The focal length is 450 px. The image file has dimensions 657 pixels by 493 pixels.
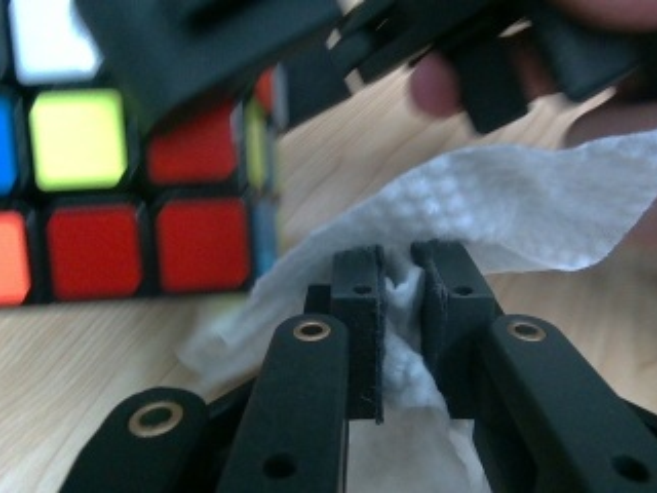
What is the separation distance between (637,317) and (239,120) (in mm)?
147

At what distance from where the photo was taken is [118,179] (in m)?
0.07

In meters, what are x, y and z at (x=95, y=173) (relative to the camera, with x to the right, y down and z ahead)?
(-0.034, -0.011, 0.066)

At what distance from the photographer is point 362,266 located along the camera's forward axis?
101 millimetres

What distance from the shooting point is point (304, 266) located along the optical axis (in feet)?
0.39

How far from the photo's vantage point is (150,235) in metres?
0.07

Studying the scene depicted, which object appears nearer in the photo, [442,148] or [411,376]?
[411,376]

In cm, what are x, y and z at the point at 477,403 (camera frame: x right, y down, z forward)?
(3.0, 3.2, 8.9)

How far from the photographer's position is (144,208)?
0.221ft

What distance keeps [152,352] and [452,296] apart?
0.310 feet

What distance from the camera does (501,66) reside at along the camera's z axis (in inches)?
4.04

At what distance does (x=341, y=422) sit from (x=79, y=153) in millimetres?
54

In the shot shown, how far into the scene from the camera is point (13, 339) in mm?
138

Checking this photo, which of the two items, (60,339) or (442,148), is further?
(442,148)

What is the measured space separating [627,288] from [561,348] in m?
0.10

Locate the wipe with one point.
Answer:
(532,206)

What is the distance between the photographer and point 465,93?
0.11 metres

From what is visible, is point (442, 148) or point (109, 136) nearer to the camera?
point (109, 136)
